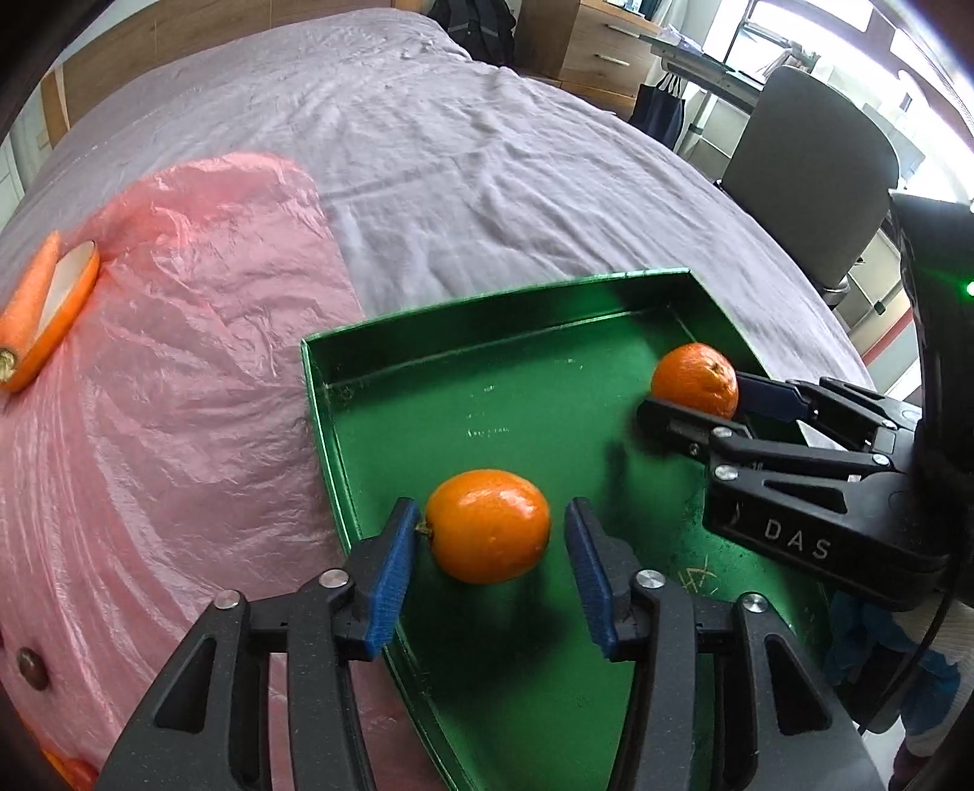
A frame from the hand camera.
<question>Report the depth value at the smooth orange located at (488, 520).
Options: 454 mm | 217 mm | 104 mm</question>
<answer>104 mm</answer>
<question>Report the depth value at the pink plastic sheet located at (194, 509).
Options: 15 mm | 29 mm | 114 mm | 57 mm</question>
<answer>114 mm</answer>
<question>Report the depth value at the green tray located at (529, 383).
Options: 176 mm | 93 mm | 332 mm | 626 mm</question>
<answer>176 mm</answer>
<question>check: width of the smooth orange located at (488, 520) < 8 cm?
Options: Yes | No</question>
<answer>Yes</answer>
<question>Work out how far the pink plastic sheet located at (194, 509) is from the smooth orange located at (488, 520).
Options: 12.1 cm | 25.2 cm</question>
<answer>12.1 cm</answer>
